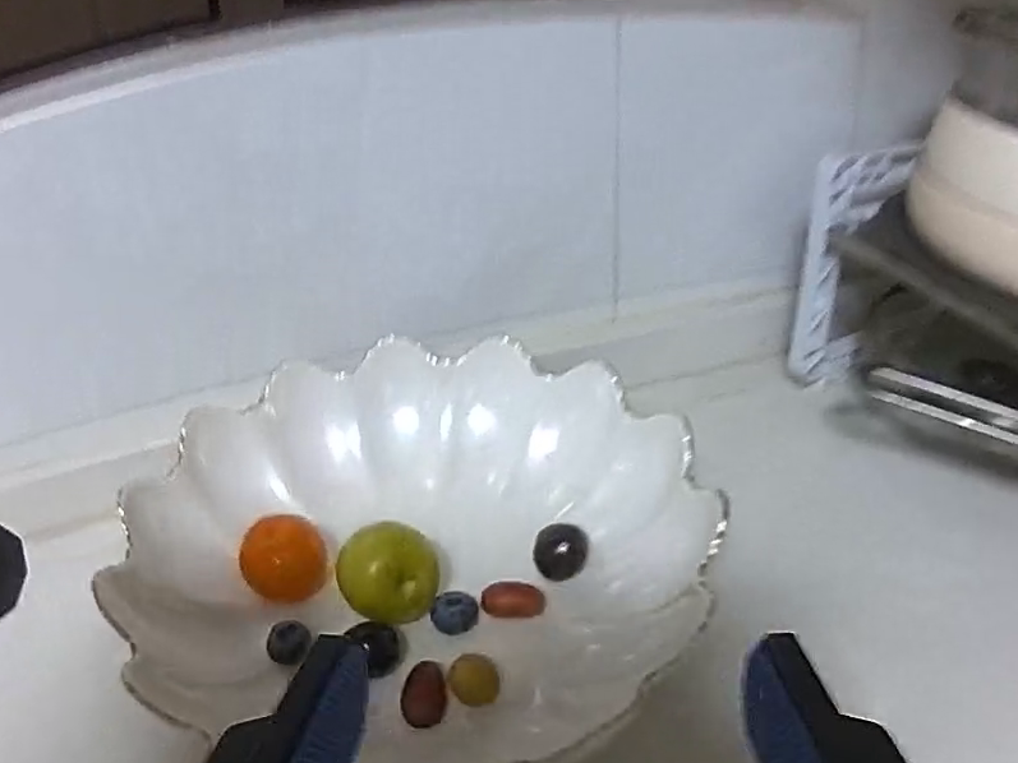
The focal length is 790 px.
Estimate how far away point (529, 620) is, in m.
0.366
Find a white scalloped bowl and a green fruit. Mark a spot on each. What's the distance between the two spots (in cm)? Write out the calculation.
White scalloped bowl: at (482, 449), depth ~ 44.6 cm
Green fruit: at (390, 576), depth ~ 34.6 cm
Difference across the image ~ 6.4 cm
Depth difference = 44.6 - 34.6 = 10.0 cm
Total distance = sqrt(difference across the image**2 + depth difference**2) = sqrt(6.4**2 + 10.0**2) = 11.9 cm
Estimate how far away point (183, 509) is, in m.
0.375
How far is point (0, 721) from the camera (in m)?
0.313
